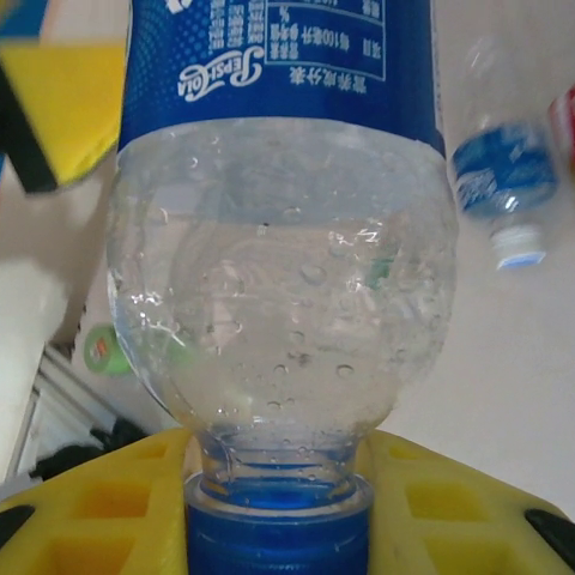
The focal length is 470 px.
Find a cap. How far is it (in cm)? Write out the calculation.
Pixel: (518, 244)
Endpoints: (514, 227), (523, 267)
Size in pixels = sqrt((523 - 514)**2 + (267 - 227)**2) = 41 px
Actual size ~ 2.9 cm
Depth = focal length * actual size / size in pixels = 470 * 2.9 / 41 = 33.2 cm
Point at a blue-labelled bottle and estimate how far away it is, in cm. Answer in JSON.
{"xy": [504, 158], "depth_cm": 30.8}
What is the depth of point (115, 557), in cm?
5.5
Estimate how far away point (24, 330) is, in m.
0.69
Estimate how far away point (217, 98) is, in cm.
7.4
